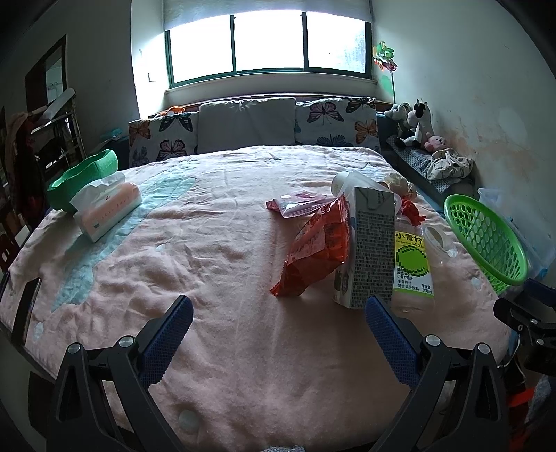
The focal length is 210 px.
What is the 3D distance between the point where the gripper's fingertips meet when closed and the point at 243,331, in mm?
96

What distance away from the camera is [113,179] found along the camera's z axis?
369 millimetres

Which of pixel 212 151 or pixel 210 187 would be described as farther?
pixel 212 151

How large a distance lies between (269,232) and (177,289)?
152 millimetres

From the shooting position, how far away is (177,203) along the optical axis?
0.401 meters

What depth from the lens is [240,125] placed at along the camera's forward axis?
1100 millimetres

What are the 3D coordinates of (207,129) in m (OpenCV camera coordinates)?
(-0.413, -0.637, 1.118)

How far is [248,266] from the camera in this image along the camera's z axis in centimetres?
26.6

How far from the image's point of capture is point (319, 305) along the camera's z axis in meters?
0.219

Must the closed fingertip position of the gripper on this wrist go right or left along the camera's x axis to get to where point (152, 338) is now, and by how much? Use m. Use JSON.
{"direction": "left", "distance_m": 0.051}

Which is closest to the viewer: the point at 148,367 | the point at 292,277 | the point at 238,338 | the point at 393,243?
the point at 148,367

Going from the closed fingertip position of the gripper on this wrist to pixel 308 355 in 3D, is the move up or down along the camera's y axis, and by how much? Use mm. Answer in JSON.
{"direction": "down", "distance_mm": 76}

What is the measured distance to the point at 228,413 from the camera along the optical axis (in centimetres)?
13.2

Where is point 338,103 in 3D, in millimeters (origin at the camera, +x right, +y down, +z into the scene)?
(373, -807, 1073)

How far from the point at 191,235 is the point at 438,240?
0.375 metres

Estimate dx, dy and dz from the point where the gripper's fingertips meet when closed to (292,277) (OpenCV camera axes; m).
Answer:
(0.016, 0.007, 0.088)

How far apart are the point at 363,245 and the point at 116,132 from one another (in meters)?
1.796

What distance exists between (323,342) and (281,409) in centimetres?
7.7

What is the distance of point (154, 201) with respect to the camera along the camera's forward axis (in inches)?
16.62

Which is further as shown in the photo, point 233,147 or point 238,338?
point 233,147

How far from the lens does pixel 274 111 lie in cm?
108.2

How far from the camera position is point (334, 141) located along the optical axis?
1145 millimetres

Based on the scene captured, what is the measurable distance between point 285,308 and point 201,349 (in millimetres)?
97

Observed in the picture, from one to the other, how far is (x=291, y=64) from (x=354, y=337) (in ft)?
7.434

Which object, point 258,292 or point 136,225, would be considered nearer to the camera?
point 258,292

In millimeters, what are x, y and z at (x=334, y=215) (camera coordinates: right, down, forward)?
(56, -21, 204)

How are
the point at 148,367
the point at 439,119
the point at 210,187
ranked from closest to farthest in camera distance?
1. the point at 148,367
2. the point at 210,187
3. the point at 439,119
